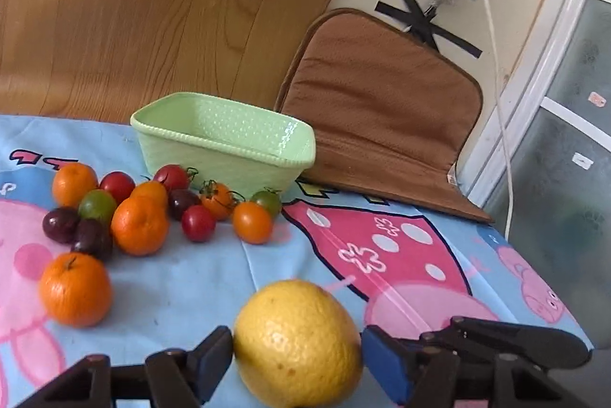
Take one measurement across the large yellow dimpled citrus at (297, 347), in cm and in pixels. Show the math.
Real span ≈ 5.3 cm
Edge pixels: (287, 280), (306, 407)
Span in pixels = √((306 − 287)² + (407 − 280)²) = 128 px
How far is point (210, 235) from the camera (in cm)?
25.5
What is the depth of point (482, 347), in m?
0.162
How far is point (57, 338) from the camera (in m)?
0.151
